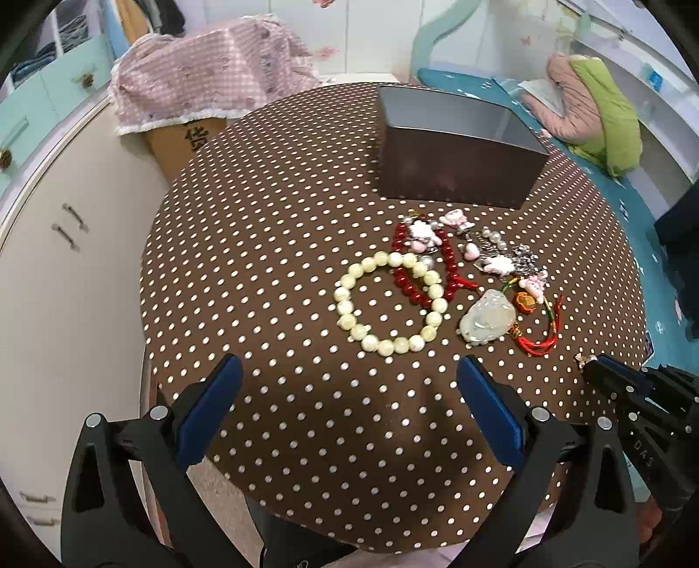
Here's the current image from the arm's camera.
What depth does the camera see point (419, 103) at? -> 21.7 cm.
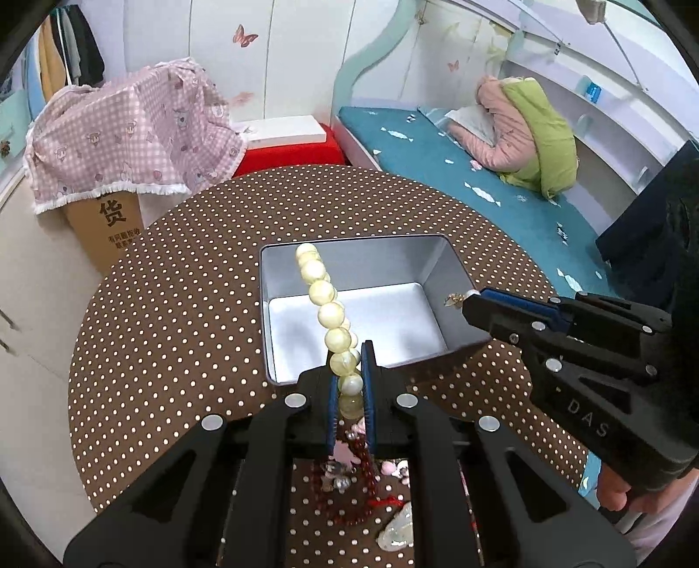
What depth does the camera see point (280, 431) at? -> 6.5 cm.
